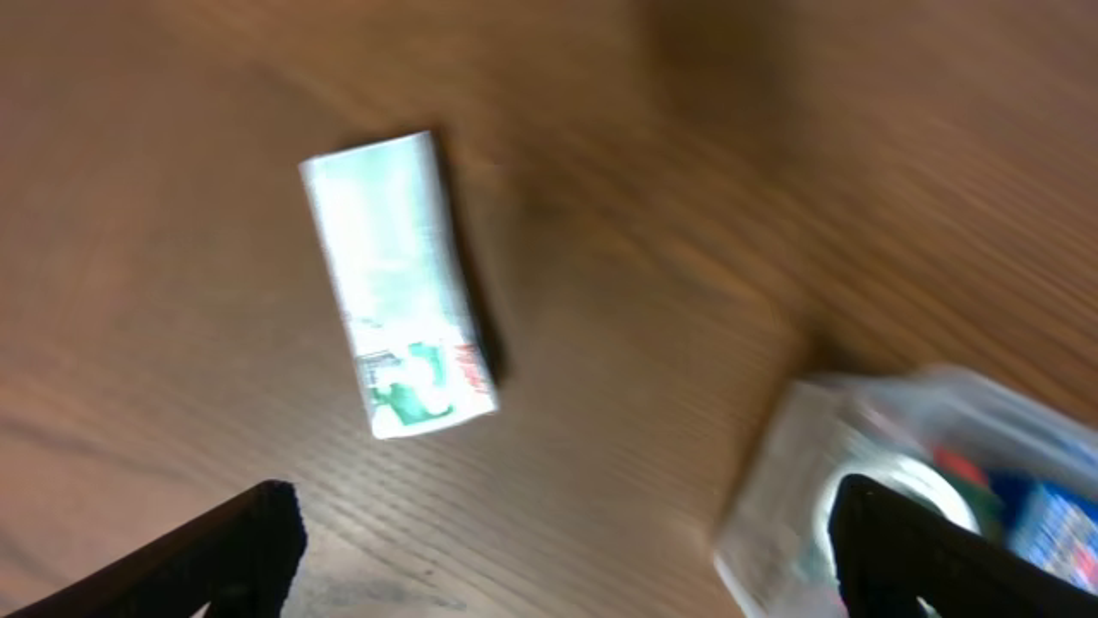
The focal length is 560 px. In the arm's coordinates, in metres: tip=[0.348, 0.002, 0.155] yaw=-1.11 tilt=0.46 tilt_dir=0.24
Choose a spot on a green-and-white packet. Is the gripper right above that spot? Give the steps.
Green-and-white packet: at (371, 182)
Spot straight below the gripper: (512, 378)
Error right in the image: about -0.058 m
Error up in the image: about 0.083 m
Image right, in the arm's axes = (cos(yaw), sin(yaw)) = (cos(-1.11), sin(-1.11)) = (0.445, -0.896)
Image up, in the arm's axes = (-sin(yaw), cos(yaw)) = (0.896, 0.445)
Move = error right * image right + error up * image up = -0.058 * (0.445, -0.896) + 0.083 * (0.896, 0.445) = (0.049, 0.089) m
Goal = tip + move = (0.348, 0.002) + (0.049, 0.089) = (0.397, 0.091) m
Length of the move = sqrt(0.049^2 + 0.089^2) = 0.102 m
Lined up (within 0.02 m)? 0.102 >= 0.02, so no
